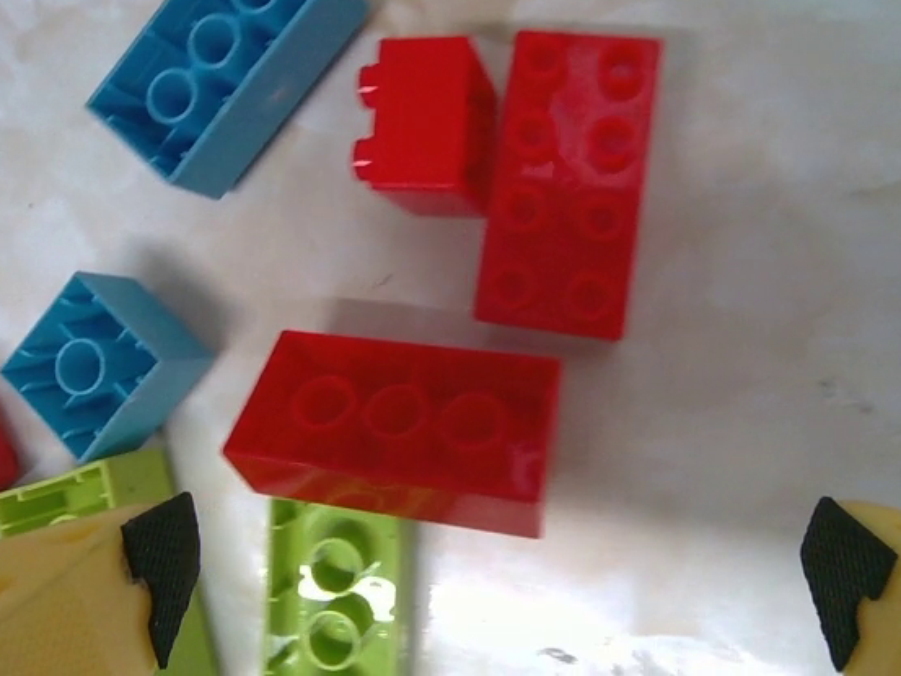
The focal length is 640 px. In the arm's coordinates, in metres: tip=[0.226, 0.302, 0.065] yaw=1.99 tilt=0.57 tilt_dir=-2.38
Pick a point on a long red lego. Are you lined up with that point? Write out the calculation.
Long red lego: pixel (556, 264)
Going straight down, the gripper lands at: (529, 489)
Gap right in the image ≈ 0.006 m
Gap up in the image ≈ 0.045 m
Image right, in the arm's axes = (cos(yaw), sin(yaw)) = (cos(1.99), sin(1.99)) = (-0.407, 0.913)
Image up, in the arm's axes = (-sin(yaw), cos(yaw)) = (-0.913, -0.407)
Move = gap right × image right + gap up × image up = 0.006 × (-0.407, 0.913) + 0.045 × (-0.913, -0.407) = (-0.044, -0.013) m
Goal = tip + move = (0.226, 0.302) + (-0.044, -0.013) = (0.182, 0.289) m
Distance to move = √((-0.044)² + (-0.013)²) = 0.046 m
Lined up (within 0.02 m)? 0.046 ≥ 0.02, so no
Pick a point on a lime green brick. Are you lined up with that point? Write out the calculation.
Lime green brick: pixel (339, 562)
Going straight down, the gripper lands at: (529, 489)
Gap right in the image ≈ -0.046 m
Gap up in the image ≈ -0.022 m
Image right, in the arm's axes = (cos(yaw), sin(yaw)) = (cos(1.99), sin(1.99)) = (-0.407, 0.913)
Image up, in the arm's axes = (-sin(yaw), cos(yaw)) = (-0.913, -0.407)
Move = gap right × image right + gap up × image up = -0.046 × (-0.407, 0.913) + (-0.022) × (-0.913, -0.407) = (0.039, -0.033) m
Goal = tip + move = (0.226, 0.302) + (0.039, -0.033) = (0.265, 0.269) m
Distance to move = √(0.039² + (-0.033)²) = 0.051 m
Lined up (within 0.02 m)? 0.051 ≥ 0.02, so no
